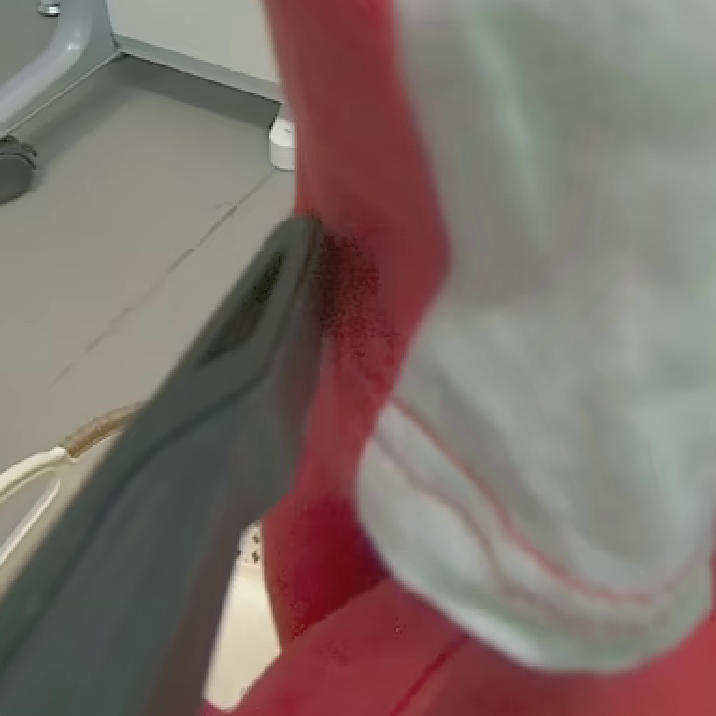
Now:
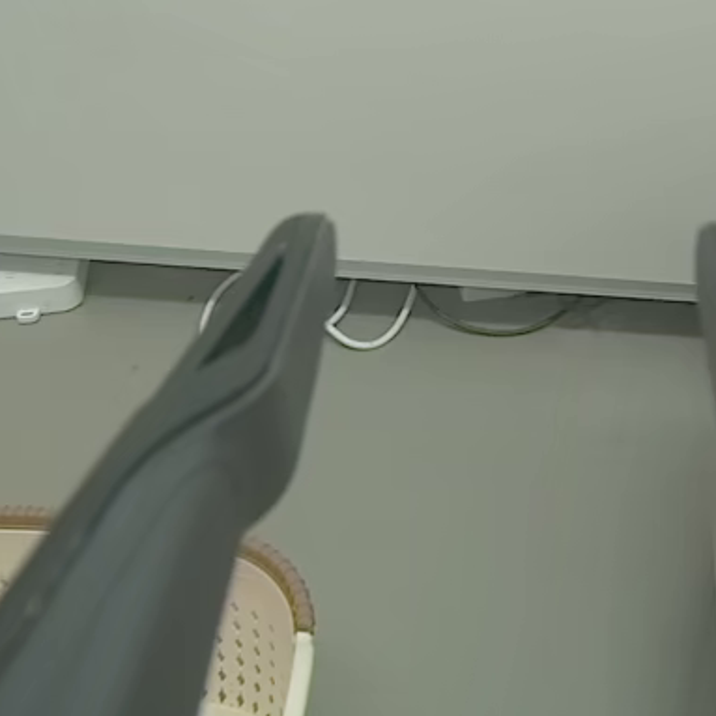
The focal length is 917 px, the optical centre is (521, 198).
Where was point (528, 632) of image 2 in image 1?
out of view
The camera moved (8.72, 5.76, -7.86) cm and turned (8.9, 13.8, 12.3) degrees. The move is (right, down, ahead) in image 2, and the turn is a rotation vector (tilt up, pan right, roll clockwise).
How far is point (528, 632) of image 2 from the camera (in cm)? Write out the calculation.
Match in image 1: out of view, so can't triangulate
Depth by eye: about 63.1 cm
